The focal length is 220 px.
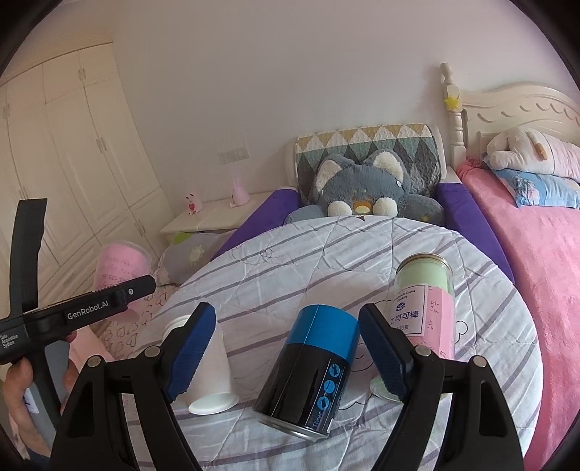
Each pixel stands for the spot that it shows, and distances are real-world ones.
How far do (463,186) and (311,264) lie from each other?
788 mm

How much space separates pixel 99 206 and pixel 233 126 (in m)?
1.243

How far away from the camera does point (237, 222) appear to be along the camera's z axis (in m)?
1.194

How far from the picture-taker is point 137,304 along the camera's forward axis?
18.2 cm

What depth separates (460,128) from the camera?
2.278 feet

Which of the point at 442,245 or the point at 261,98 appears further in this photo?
the point at 261,98

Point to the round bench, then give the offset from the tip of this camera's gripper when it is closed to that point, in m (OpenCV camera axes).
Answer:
[363, 254], offset (0.115, -0.028, 0.194)

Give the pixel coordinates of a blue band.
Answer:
[324, 332]

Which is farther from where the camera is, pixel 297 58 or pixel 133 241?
pixel 133 241

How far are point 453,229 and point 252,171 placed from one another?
3.925ft

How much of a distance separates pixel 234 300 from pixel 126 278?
0.572 ft

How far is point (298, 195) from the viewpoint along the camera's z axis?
41.68 inches

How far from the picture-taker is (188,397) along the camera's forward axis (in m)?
0.156

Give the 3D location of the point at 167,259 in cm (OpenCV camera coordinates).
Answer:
(-71.9, 7.0, 122.5)

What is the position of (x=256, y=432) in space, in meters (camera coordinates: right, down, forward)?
(-0.028, 0.173, 0.156)

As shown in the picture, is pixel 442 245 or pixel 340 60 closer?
pixel 442 245

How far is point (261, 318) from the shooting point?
0.916ft

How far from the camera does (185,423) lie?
16.9cm

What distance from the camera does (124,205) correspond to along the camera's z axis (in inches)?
59.73
